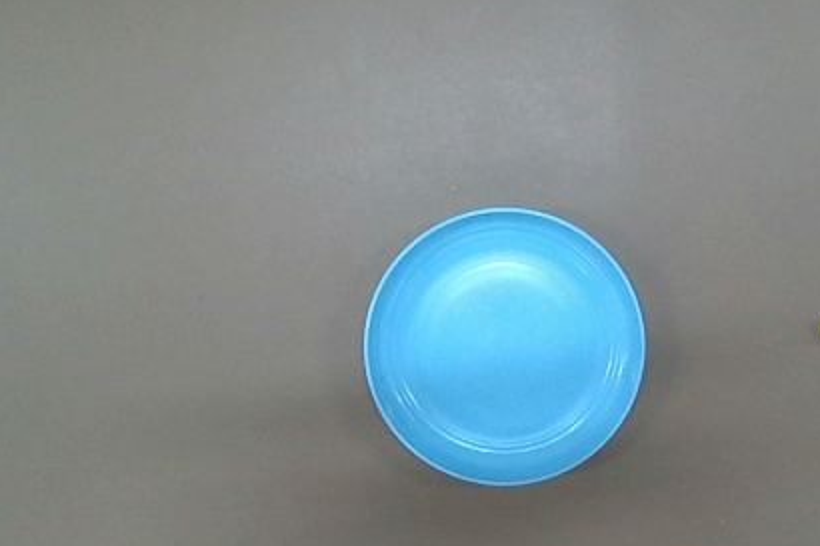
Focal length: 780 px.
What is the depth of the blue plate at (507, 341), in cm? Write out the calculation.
True span ~ 19.7 cm
Edge pixels: (407, 248), (603, 445)
Span in the image = sqrt((603 - 407)**2 + (445 - 248)**2) = 278 px
Depth = focal length * true span / span in the image = 780 * 19.7 / 278 = 55.3 cm
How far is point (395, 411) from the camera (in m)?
0.553
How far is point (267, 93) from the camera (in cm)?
55.5
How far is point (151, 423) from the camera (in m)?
0.575
